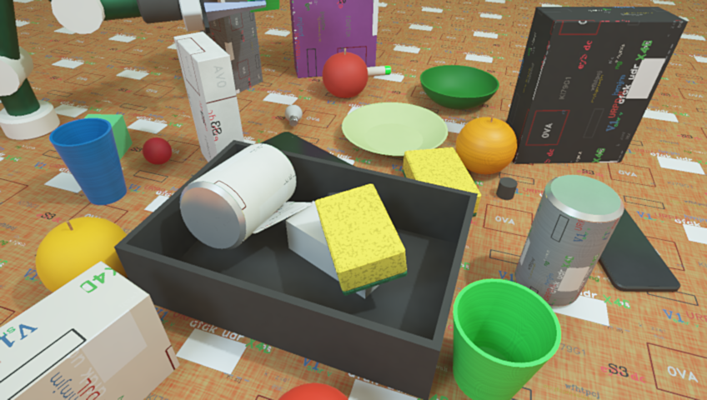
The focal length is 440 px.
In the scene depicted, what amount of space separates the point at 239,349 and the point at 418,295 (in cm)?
18.2

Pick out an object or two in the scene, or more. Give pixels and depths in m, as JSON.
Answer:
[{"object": "can", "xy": [568, 237], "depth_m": 0.388}, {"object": "box", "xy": [589, 81], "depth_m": 0.567}, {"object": "cap", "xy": [506, 188], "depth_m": 0.568}]

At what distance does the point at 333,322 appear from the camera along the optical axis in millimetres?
348

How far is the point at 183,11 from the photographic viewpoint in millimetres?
595

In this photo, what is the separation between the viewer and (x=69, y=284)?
13.20 inches

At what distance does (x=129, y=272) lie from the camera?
419mm

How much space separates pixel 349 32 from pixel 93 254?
611mm

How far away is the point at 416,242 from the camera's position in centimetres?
51.2

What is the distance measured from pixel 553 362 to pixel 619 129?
0.38m

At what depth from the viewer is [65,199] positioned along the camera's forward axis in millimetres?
570

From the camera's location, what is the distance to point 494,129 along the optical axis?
0.58 meters

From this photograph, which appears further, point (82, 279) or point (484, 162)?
point (484, 162)

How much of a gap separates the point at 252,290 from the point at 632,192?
1.719 feet

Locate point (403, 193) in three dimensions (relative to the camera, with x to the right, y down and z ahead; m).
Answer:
(0.056, -0.007, 0.495)

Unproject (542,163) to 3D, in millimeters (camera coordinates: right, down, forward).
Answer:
(278, -53, 647)

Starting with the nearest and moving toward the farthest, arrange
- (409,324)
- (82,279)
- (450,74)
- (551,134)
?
(82,279) → (409,324) → (551,134) → (450,74)

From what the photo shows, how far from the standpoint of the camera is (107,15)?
0.59 m

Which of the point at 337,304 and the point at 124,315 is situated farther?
the point at 337,304
